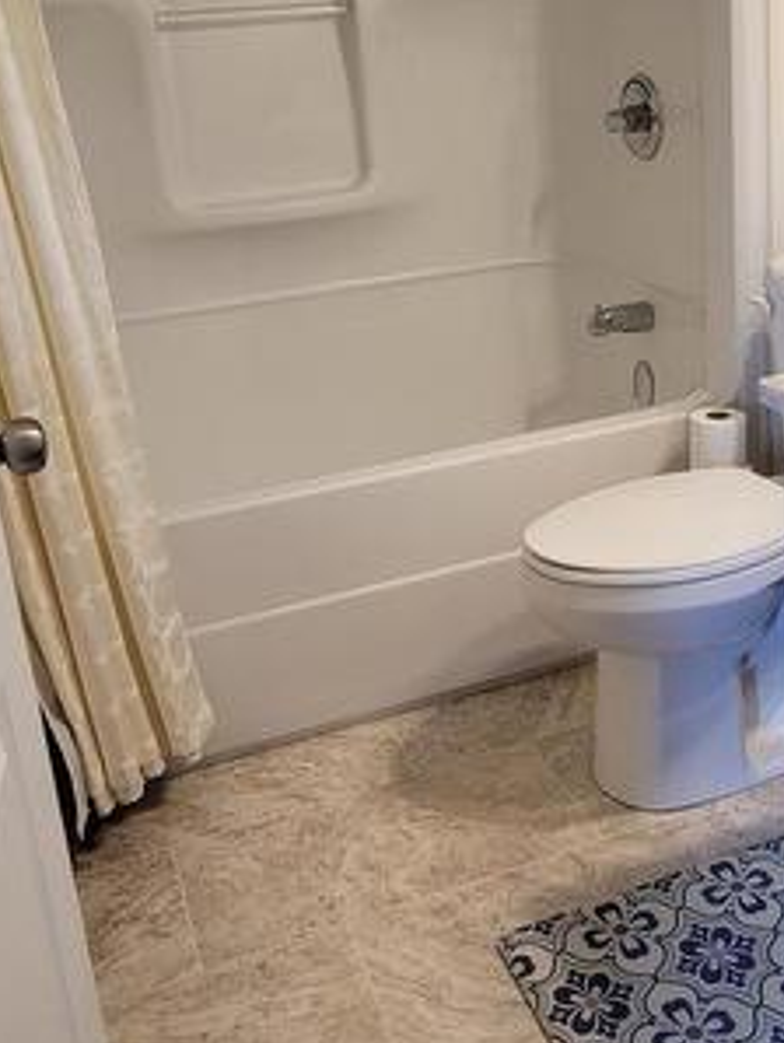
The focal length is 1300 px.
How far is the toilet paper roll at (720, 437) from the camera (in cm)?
234.0
